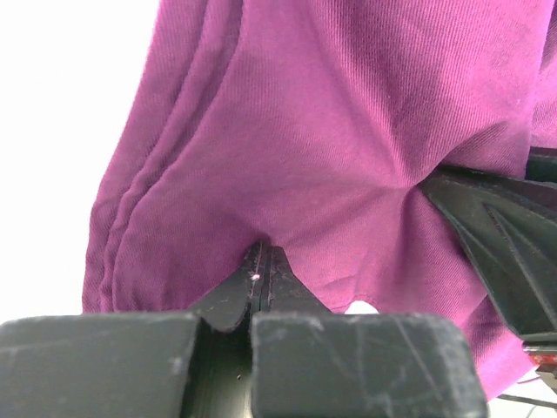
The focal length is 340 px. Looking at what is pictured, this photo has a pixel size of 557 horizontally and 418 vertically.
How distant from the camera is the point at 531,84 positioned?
122 millimetres

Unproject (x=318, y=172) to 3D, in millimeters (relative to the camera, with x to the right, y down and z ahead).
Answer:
(13, -15, 122)

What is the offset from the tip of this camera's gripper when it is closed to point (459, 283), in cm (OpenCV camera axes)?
(8.6, 1.5, 0.2)

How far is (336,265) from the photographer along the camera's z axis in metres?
0.160

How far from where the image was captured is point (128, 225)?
117mm

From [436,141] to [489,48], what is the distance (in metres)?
0.033

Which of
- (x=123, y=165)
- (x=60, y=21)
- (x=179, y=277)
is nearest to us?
(x=60, y=21)

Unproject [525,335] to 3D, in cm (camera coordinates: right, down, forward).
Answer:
(9.5, 4.7, 13.1)

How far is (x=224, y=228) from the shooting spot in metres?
0.127

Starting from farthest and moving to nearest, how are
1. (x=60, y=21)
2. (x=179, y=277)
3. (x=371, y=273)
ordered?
(x=371, y=273), (x=179, y=277), (x=60, y=21)

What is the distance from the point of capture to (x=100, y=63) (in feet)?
0.303

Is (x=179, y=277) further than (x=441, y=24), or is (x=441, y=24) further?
(x=179, y=277)

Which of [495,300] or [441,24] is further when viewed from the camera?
[495,300]

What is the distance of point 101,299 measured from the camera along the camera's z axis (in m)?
0.129

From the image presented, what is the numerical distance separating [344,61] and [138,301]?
11.5 centimetres

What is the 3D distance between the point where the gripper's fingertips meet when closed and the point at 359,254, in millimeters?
45

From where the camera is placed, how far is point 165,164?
11.1cm

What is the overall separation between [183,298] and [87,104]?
0.258 feet

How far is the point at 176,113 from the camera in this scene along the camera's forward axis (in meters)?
0.105

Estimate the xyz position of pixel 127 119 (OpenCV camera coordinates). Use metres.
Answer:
(-0.046, -0.028, 0.101)

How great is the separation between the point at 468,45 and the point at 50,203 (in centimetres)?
13.7

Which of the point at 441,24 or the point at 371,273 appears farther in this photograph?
the point at 371,273

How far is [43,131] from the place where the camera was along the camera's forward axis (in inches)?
3.63

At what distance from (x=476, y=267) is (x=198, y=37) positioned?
13.4 centimetres

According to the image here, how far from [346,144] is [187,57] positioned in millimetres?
58

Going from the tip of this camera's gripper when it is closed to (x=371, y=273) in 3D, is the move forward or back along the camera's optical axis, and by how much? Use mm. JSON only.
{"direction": "forward", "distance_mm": 24}

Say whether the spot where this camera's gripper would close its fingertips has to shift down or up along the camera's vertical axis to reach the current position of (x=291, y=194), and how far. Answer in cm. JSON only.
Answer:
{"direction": "up", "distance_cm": 2.3}
